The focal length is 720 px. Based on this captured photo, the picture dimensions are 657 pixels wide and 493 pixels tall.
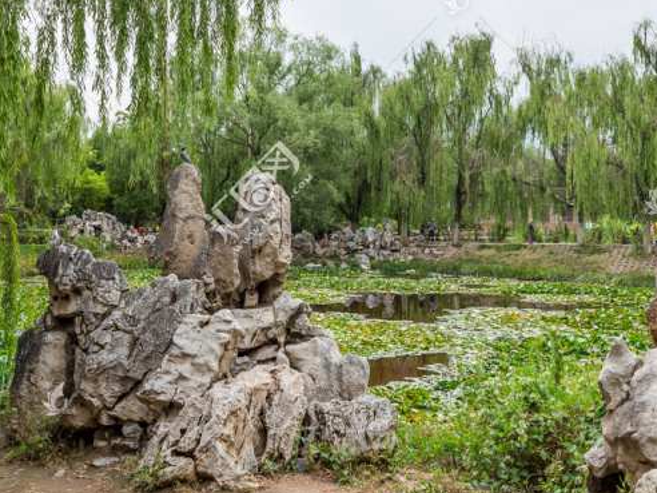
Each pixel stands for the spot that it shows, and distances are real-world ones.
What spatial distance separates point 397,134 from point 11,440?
2327 cm

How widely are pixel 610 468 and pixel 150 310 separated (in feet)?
11.7

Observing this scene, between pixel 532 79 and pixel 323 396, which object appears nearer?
pixel 323 396

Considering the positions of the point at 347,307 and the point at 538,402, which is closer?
the point at 538,402

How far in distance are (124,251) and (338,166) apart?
849 centimetres

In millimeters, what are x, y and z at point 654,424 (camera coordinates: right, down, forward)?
(1219, 662, 2915)

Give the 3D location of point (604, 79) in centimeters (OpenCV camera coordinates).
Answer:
(855, -525, 2321)

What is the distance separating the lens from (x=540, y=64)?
2663cm

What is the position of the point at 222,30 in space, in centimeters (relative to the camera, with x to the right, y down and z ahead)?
(-80, -163, 528)

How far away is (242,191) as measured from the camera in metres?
7.15

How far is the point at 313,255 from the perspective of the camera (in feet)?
92.5

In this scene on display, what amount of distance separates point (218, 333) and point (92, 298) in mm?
1065

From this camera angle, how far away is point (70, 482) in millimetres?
4856

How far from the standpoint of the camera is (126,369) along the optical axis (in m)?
5.34

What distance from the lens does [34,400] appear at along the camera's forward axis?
541 cm

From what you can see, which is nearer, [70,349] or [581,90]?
[70,349]

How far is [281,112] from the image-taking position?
80.7 ft

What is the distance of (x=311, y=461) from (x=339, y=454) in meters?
0.21

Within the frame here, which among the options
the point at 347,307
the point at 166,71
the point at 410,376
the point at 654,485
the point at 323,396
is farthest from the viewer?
the point at 347,307

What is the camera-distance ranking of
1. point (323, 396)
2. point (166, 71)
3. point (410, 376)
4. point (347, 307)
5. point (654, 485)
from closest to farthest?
point (654, 485) < point (166, 71) < point (323, 396) < point (410, 376) < point (347, 307)

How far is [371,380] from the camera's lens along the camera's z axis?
360 inches

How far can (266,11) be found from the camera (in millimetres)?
5501

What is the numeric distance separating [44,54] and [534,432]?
413cm
